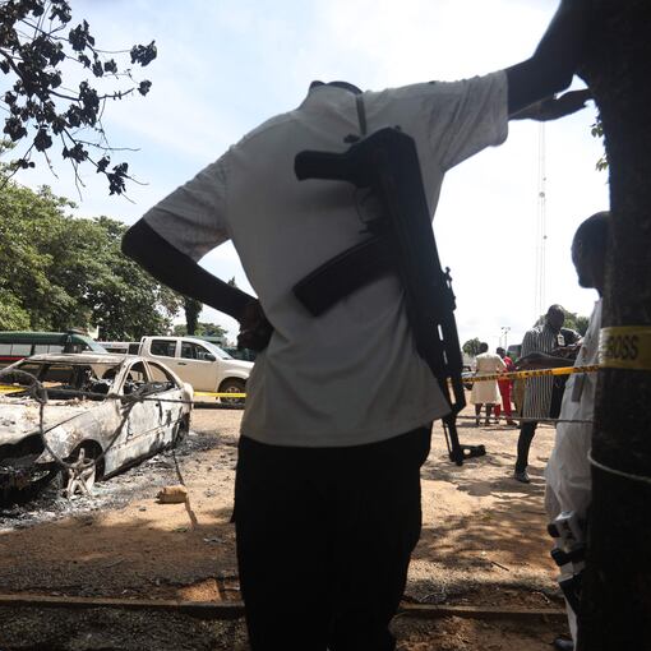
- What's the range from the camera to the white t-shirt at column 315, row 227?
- 1.56 m
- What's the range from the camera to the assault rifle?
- 1.56 m
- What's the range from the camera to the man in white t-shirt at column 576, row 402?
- 2.48 m
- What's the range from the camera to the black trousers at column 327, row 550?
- 1.58 m
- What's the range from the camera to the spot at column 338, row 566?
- 1.57 m
